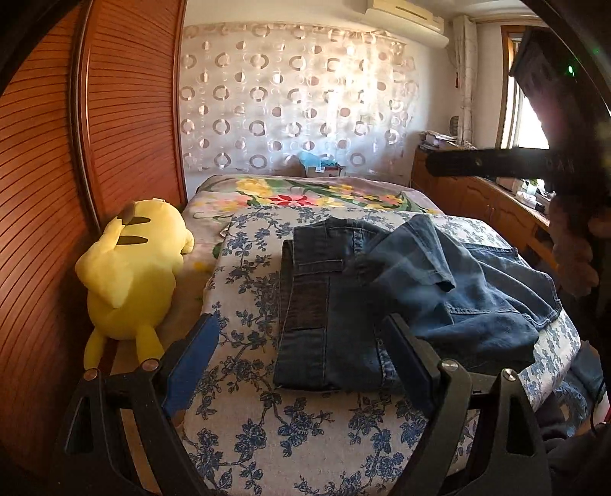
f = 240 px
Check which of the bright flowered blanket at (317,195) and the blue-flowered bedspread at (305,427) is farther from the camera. bright flowered blanket
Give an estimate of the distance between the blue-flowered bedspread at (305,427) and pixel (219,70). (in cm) 211.7
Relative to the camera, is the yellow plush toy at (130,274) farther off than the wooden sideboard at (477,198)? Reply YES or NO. NO
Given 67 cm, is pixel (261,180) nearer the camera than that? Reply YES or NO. NO
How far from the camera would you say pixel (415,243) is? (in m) 0.234
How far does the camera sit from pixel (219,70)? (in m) 1.359
